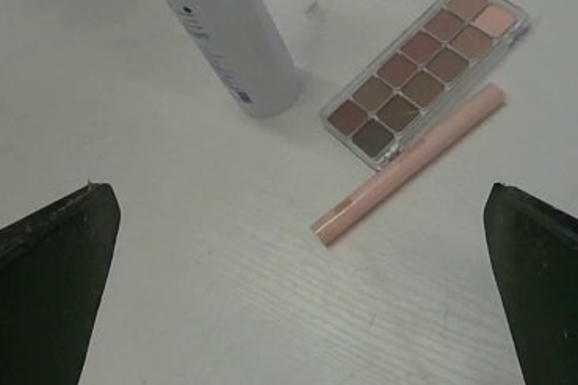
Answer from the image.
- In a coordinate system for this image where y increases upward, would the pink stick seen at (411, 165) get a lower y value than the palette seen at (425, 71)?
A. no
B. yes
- B
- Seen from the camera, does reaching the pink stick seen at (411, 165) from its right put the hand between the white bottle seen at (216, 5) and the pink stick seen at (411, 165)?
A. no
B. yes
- A
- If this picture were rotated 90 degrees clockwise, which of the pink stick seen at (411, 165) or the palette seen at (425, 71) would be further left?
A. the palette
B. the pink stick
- B
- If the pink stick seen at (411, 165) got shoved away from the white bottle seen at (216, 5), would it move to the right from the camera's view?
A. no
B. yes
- B
